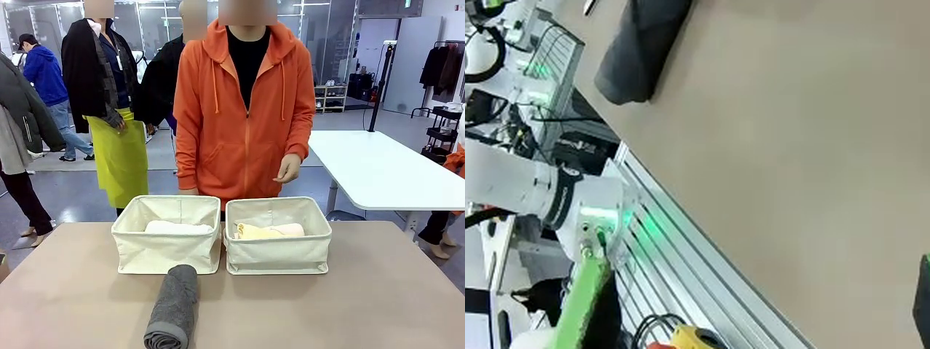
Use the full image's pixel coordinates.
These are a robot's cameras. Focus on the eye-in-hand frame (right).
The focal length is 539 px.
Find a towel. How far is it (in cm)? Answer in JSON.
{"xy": [645, 26], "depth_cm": 71.3}
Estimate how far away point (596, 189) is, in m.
1.084
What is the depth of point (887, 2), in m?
0.426
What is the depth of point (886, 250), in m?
0.358
